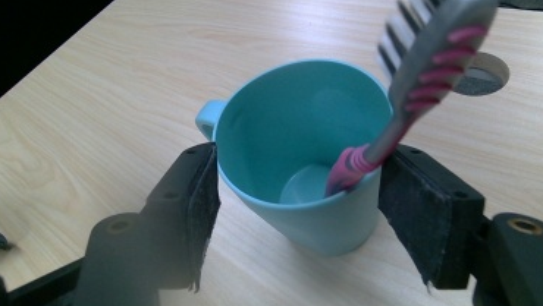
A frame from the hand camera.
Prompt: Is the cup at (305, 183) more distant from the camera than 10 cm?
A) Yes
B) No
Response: A

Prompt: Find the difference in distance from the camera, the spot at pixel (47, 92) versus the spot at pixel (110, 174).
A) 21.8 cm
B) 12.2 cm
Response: B

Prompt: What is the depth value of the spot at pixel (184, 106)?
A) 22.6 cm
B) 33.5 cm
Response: B

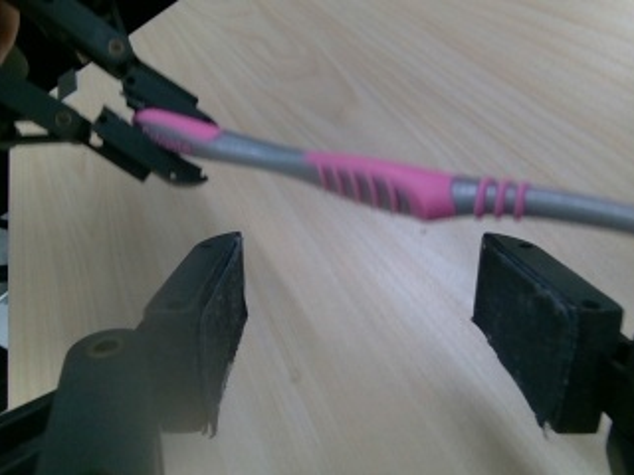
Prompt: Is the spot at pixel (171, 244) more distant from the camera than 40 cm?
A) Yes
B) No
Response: B

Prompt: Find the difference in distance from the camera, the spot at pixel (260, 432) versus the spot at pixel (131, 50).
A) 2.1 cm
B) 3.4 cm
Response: B

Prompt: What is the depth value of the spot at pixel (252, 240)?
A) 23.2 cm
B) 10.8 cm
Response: A

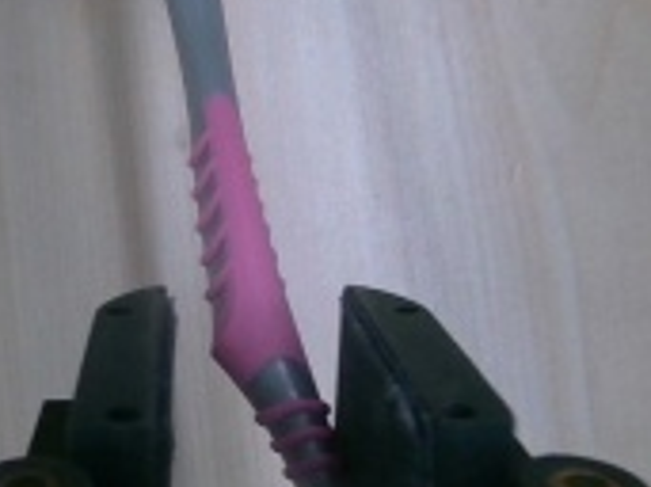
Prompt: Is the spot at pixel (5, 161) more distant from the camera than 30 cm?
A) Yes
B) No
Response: B

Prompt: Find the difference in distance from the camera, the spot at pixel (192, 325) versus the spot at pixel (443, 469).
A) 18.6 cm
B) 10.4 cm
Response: B

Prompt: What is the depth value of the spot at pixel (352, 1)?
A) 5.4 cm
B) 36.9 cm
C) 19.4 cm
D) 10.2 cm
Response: C

